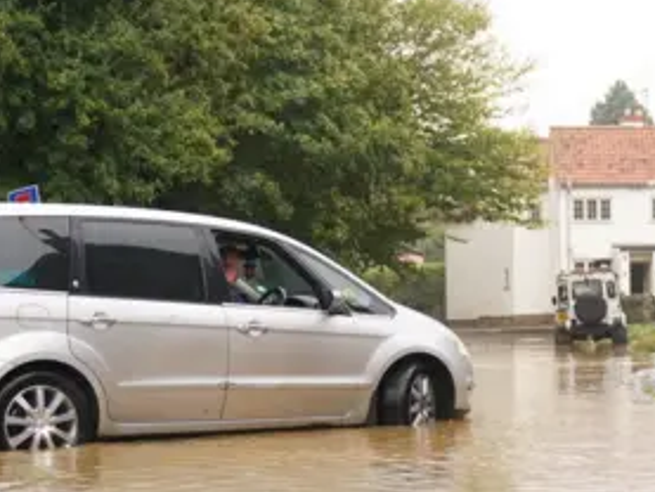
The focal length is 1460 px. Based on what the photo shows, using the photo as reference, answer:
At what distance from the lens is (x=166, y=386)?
10.3m

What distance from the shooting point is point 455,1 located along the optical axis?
46.2 meters

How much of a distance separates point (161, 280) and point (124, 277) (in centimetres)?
30

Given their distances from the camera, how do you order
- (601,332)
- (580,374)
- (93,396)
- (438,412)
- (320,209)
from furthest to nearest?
(601,332) → (320,209) → (580,374) → (438,412) → (93,396)

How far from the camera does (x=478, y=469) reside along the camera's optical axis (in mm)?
8479

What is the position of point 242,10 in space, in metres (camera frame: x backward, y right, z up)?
(-26.95, -1.53, 4.28)

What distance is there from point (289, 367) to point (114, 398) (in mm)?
1462

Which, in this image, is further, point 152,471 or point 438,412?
point 438,412

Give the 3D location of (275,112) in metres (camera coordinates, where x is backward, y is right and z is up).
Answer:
(-29.13, -1.02, 2.63)

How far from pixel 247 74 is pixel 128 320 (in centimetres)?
1899

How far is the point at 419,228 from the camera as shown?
144 ft

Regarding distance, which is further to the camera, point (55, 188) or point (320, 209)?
point (320, 209)

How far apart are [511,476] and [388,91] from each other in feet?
87.4

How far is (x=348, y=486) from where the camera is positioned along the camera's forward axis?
25.1 ft

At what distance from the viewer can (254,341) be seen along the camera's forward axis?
35.4 ft

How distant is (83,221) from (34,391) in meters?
1.25

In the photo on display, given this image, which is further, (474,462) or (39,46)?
(39,46)

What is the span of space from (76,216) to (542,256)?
62.3 m

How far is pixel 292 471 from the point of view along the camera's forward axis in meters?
8.32

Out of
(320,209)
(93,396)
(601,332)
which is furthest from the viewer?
(601,332)

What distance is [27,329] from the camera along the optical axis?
969 cm

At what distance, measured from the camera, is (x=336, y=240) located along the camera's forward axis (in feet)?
102

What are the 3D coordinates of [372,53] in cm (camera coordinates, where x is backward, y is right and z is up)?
(-3498, 108, 459)
